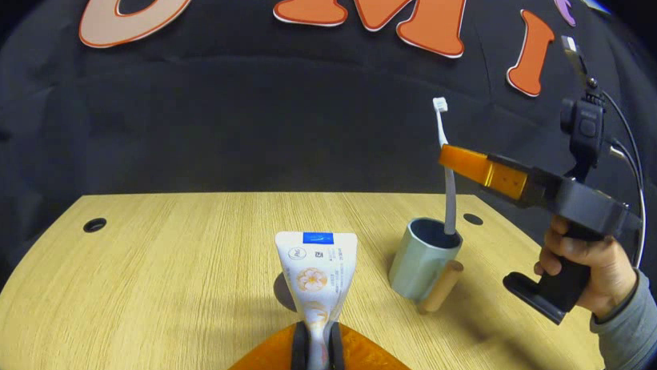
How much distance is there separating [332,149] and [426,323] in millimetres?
411

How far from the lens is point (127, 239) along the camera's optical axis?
0.329 metres

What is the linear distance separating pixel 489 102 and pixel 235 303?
27.67 inches

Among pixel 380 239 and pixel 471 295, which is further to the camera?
pixel 380 239

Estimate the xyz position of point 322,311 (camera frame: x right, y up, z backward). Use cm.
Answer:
(-0.2, -7.2, -11.4)

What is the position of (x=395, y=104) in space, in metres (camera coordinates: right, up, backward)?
(0.139, 0.192, -0.497)

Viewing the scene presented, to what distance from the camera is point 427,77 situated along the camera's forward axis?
1.526 ft

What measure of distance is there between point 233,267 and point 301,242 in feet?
0.841

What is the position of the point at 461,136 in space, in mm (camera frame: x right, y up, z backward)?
(333, 147, -576)

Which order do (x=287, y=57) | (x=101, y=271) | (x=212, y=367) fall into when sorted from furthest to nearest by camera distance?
(x=287, y=57)
(x=101, y=271)
(x=212, y=367)

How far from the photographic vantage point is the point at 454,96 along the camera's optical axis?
50.5 cm

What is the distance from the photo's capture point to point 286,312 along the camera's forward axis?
0.272 meters

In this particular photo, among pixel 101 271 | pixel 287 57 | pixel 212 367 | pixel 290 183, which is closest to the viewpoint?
pixel 212 367

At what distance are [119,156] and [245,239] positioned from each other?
35.9 cm

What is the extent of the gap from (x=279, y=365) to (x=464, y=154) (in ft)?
0.820

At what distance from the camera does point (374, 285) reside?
0.333m

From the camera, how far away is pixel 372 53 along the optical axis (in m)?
0.417

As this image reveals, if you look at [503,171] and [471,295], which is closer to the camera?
[503,171]

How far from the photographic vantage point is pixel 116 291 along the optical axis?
9.09 inches

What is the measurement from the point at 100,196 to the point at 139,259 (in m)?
0.315

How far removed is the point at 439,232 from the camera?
324 millimetres

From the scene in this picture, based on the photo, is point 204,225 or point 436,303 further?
point 204,225

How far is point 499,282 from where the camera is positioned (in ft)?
1.155
